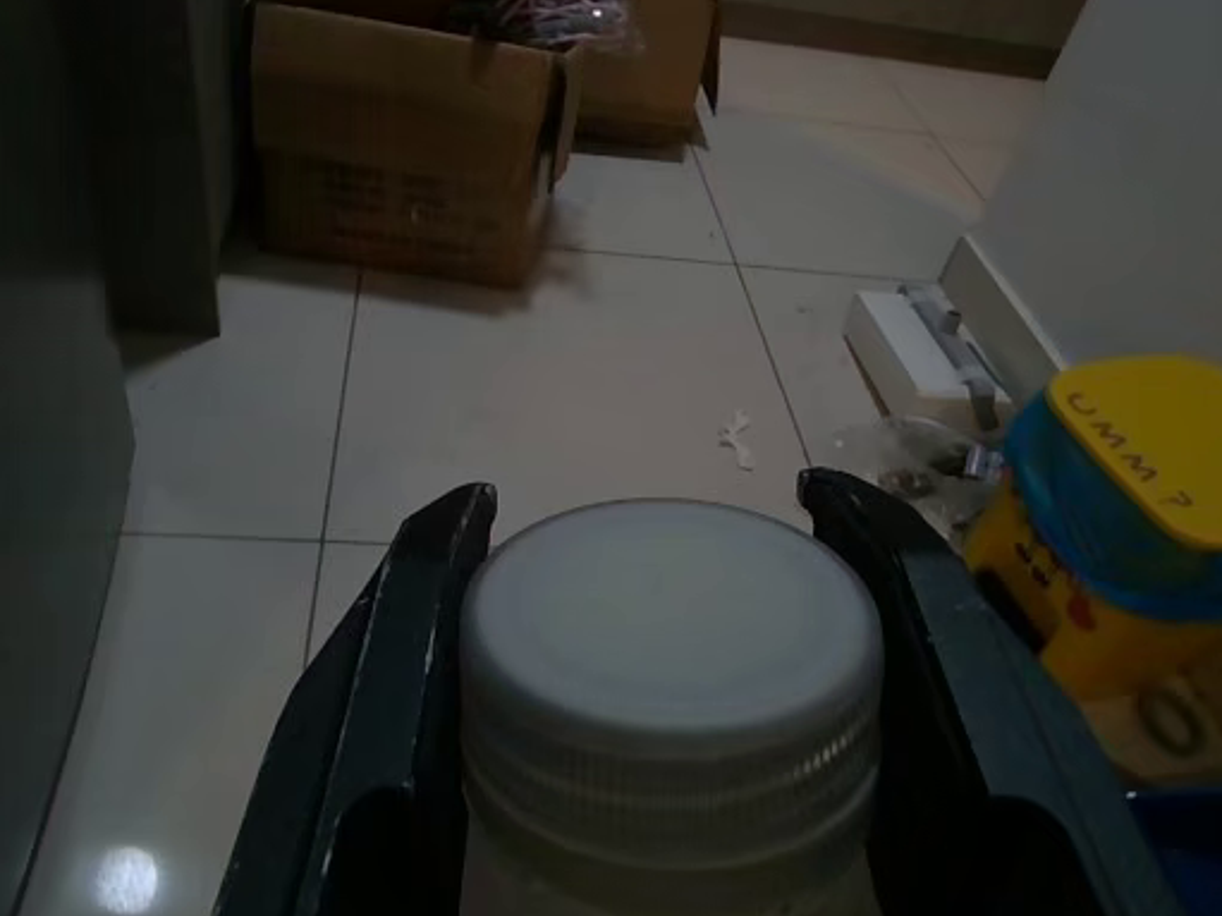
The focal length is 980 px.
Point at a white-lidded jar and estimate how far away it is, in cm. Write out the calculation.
Location: (673, 661)
Edge pixels: (465, 705), (876, 715)
Size in the image = √((876 - 465)² + (715 - 705)²) = 411 px
True size ≈ 3.1 cm
Distance = focal length × true size / size in the image = 980 × 3.1 / 411 = 7.4 cm
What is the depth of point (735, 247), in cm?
145.1
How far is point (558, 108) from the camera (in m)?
1.130
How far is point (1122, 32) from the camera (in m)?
1.121
